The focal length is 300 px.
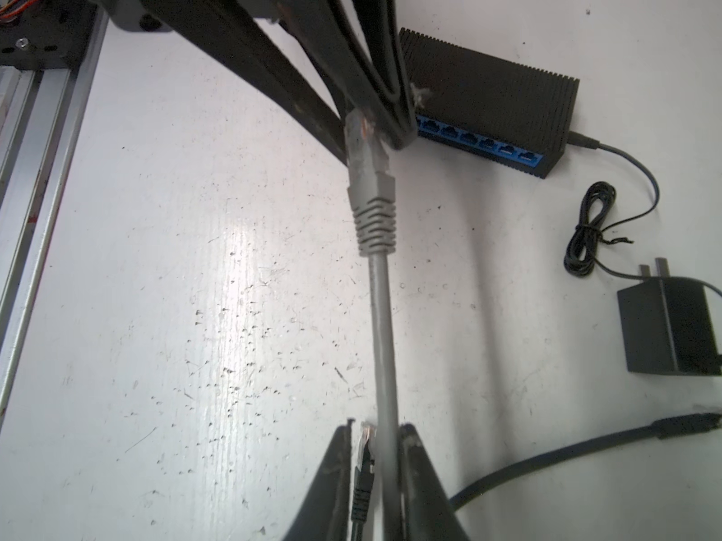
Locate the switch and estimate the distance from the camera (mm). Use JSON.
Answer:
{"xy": [483, 89], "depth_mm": 215}

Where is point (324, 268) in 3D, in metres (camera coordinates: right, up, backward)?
(-0.025, 0.002, -0.212)

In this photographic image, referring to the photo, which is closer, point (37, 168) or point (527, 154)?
point (527, 154)

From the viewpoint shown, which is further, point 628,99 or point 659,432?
point 628,99

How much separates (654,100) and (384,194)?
0.299m

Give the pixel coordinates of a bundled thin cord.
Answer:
(588, 235)

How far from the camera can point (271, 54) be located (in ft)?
0.288

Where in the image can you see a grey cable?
[382,328]

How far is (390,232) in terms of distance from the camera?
90 mm

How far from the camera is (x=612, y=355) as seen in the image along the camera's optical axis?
0.609 ft

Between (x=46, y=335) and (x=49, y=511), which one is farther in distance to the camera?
(x=46, y=335)

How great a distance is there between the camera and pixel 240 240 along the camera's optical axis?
0.726 feet

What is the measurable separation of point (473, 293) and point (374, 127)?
14.1 centimetres

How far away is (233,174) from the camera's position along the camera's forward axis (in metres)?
0.237

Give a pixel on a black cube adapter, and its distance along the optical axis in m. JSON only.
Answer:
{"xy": [668, 328], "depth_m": 0.157}

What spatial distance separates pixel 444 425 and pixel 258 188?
0.199 m

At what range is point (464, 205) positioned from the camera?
21.9cm

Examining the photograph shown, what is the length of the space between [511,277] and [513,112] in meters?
0.109

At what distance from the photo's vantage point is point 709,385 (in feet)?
0.583

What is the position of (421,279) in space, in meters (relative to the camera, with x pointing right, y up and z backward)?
(0.041, -0.005, -0.206)

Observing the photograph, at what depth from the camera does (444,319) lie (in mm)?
197
